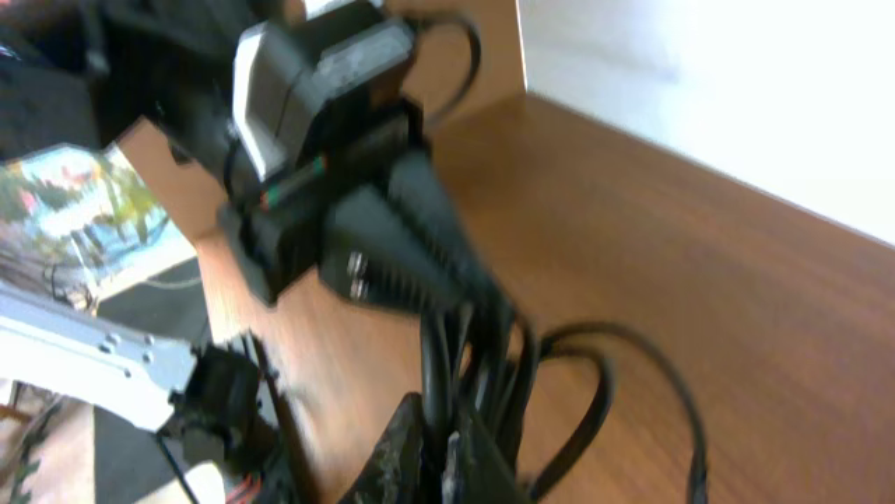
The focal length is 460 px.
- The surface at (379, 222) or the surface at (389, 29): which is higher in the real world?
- The surface at (389, 29) is higher.
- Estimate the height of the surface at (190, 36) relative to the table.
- Its height is 432 mm.
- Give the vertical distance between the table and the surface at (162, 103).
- It's 406 mm up.
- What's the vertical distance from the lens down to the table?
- It's 468 mm up.
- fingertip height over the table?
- I'd estimate 381 mm.
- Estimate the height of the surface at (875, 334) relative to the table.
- Its height is 0 mm.
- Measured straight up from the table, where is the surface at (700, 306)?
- Its height is 0 mm.
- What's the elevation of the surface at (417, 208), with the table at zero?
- It's 365 mm up.
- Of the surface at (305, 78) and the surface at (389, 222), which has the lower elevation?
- The surface at (389, 222) is lower.
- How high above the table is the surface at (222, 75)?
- It's 415 mm up.
